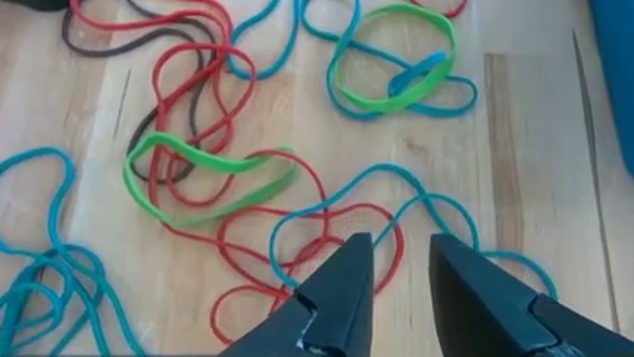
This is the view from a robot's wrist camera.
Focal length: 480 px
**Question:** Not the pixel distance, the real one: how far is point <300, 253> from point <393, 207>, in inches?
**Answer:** 1.7 in

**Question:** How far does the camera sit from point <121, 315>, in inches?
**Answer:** 7.6 in

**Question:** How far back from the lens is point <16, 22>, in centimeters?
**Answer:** 24.6 cm

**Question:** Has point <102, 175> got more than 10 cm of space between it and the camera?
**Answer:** yes

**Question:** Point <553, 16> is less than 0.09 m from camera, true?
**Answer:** no

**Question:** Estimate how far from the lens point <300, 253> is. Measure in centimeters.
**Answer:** 19.5 cm

